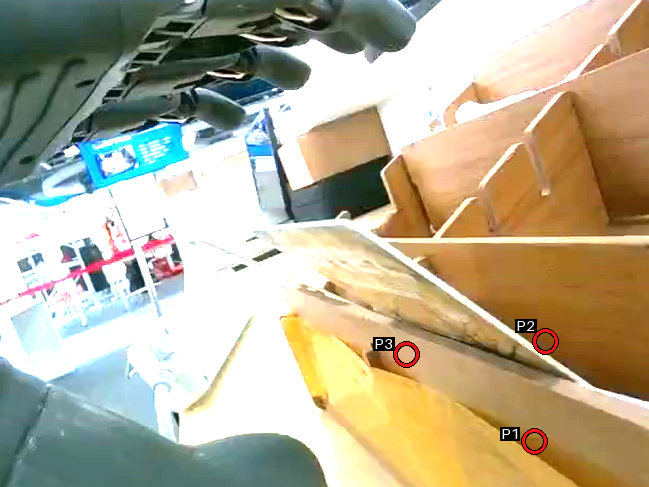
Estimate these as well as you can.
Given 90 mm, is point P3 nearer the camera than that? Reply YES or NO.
NO
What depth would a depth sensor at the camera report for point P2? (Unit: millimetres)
107 mm
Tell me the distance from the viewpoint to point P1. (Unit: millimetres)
85 mm
